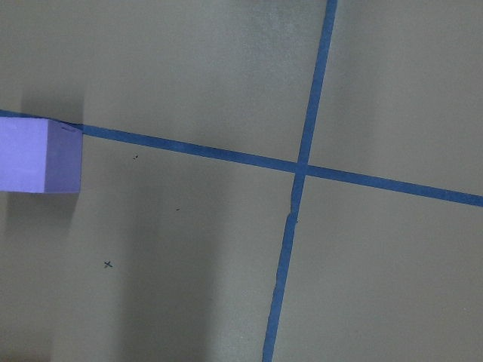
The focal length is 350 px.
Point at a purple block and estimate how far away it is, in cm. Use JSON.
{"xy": [41, 150], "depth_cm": 27.8}
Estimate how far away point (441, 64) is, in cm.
33.5
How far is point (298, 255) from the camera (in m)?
0.334
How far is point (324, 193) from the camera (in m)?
0.334
